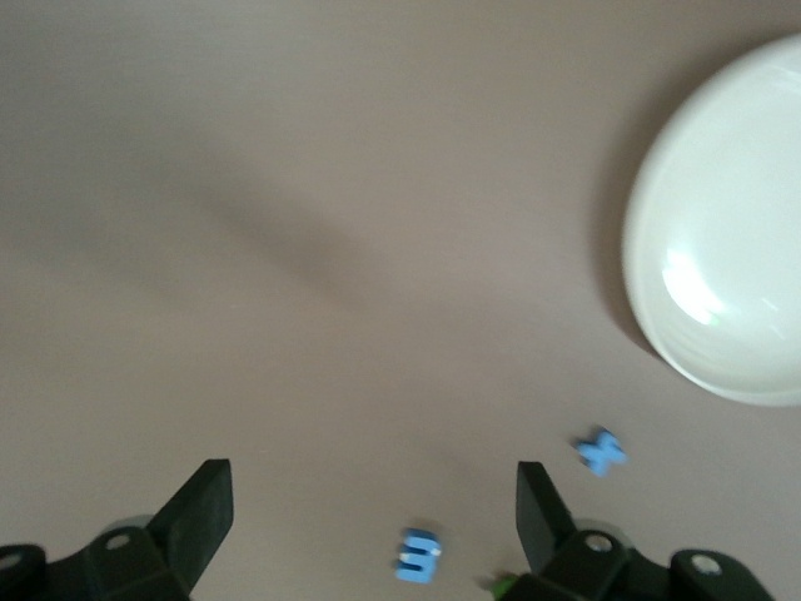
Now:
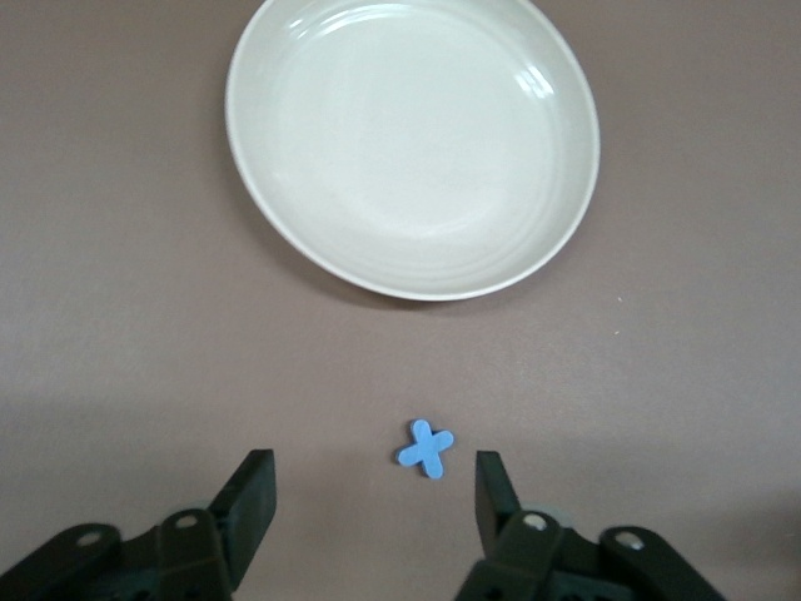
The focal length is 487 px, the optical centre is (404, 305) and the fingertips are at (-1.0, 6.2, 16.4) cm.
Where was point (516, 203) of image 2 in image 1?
out of view
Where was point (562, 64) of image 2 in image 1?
out of view
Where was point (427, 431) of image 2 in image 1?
[609, 443]
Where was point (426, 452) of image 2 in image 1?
[600, 457]
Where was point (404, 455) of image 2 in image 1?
[583, 447]
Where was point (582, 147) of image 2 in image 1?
out of view
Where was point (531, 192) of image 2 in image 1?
out of view
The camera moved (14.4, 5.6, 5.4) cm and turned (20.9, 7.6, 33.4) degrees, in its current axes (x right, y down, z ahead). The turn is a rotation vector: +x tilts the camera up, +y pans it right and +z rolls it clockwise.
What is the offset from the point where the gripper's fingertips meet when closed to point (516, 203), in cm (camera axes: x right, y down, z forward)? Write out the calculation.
Match in image 1: out of view, so can't triangulate
Depth ≈ 27.5 cm
Right of the camera = (x - centre x) * depth / focal length = (516 - 404) * 27.5 / 487 = 6.3 cm
Down from the camera = (y - centre y) * depth / focal length = (203 - 305) * 27.5 / 487 = -5.8 cm
From the fingertips = (right, down, depth) - fingertips = (6.3, -5.8, 27.5) - (-1.0, 6.2, 16.4) = (7.3, -12.0, 11.1) cm
Between the fingers? no
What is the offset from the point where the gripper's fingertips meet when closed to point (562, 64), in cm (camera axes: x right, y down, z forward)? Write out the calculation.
Match in image 1: out of view, so can't triangulate
Depth ≈ 27.9 cm
Right of the camera ≈ 9.2 cm
Down from the camera ≈ -14.0 cm
From the fingertips = (right, down, depth) - fingertips = (9.2, -14.0, 27.9) - (-1.0, 6.2, 16.4) = (10.2, -20.2, 11.5) cm
Between the fingers? no
